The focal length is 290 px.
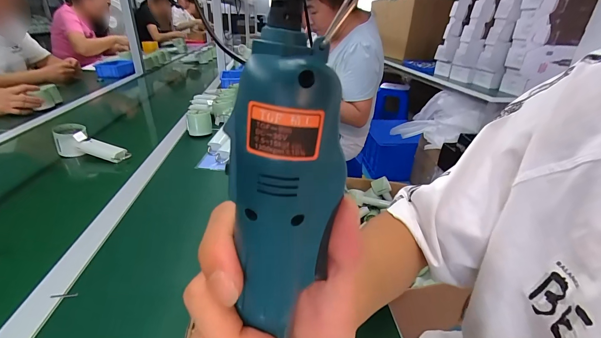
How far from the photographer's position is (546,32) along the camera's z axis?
1.115 metres

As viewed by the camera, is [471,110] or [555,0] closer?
[555,0]

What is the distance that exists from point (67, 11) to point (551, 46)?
2413 mm

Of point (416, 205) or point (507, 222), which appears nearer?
point (507, 222)

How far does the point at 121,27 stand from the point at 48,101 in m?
1.581

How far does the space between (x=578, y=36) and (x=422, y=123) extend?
0.729 metres

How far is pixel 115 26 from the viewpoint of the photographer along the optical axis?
7.293 ft

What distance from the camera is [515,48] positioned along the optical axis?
3.907 ft

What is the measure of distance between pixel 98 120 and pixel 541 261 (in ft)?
8.364

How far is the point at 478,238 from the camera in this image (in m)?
0.293

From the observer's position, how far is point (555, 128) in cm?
23.5

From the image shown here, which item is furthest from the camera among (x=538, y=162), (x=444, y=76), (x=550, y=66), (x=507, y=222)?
(x=444, y=76)

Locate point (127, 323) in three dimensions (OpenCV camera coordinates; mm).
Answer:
(-190, 170, 322)

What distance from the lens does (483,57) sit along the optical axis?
54.90 inches

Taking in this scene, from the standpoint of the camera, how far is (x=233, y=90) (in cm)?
101.1

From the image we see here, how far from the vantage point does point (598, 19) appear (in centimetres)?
128.3

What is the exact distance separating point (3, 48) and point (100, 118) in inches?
32.34

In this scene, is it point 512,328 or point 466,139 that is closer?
point 512,328

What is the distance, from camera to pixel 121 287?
0.362m

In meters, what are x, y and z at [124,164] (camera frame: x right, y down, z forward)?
(-0.409, -0.011, 0.677)

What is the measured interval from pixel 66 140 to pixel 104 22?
2.053 meters

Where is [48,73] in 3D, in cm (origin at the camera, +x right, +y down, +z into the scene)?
(-105.3, -39.7, 121.1)

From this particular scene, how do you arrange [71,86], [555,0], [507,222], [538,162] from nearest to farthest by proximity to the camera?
[538,162]
[507,222]
[555,0]
[71,86]
